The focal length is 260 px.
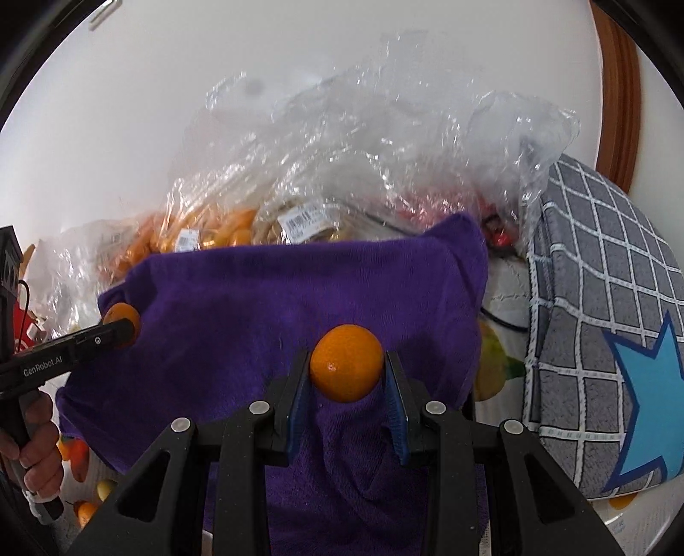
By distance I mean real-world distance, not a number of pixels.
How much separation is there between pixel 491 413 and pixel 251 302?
204mm

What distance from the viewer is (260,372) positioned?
168 mm

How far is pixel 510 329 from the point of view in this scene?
17.0 centimetres

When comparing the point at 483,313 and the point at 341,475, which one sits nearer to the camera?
the point at 341,475

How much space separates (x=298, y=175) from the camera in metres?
0.256

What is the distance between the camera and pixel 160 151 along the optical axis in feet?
0.958

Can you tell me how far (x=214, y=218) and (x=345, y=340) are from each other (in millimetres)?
249

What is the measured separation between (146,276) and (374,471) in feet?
0.985

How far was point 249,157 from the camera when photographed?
274mm

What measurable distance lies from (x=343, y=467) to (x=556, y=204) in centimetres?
24.5

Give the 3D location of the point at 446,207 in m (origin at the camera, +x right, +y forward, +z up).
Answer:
(0.084, 0.204, 0.071)

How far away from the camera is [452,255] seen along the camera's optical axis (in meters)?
0.180

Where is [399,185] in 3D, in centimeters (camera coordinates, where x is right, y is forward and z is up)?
(4.9, 22.9, 9.8)

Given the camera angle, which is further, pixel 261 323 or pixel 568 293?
pixel 261 323

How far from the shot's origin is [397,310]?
18.9 cm

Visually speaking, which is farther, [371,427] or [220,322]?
[220,322]

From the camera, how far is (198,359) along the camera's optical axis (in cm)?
18.1

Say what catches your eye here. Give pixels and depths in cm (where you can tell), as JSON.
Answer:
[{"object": "smaller smooth orange", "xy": [347, 369], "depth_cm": 10.3}, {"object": "blue star", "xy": [656, 396]}]
